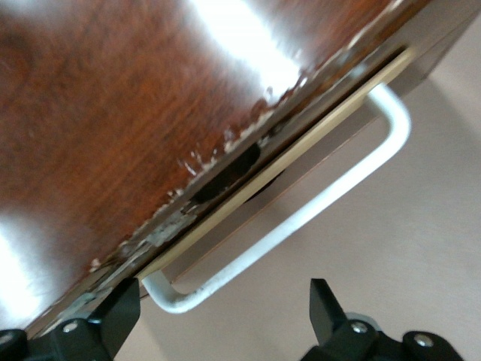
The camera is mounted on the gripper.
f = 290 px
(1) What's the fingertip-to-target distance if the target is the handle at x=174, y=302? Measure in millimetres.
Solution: ~28 mm.
